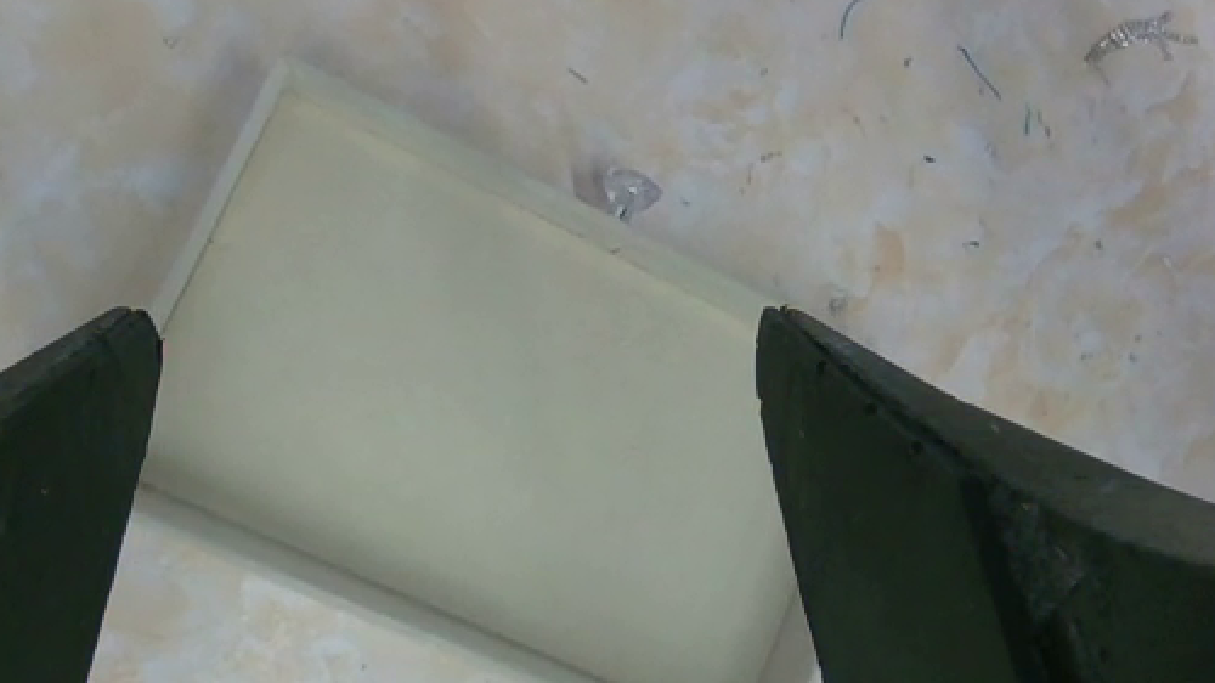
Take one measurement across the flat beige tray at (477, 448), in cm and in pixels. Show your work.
Real size ~ 13.1 cm
Edge pixels: (416, 604), (592, 211)
Size in the image = sqrt((592 - 416)**2 + (604 - 211)**2) = 431 px
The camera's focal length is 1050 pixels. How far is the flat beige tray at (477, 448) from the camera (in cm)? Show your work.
Depth = focal length * real size / size in the image = 1050 * 13.1 / 431 = 31.9 cm
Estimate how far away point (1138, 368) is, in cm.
38.2
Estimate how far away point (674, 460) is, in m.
0.337
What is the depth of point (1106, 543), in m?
0.070
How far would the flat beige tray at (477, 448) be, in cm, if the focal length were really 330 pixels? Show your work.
Depth = focal length * real size / size in the image = 330 * 13.1 / 431 = 10.0 cm
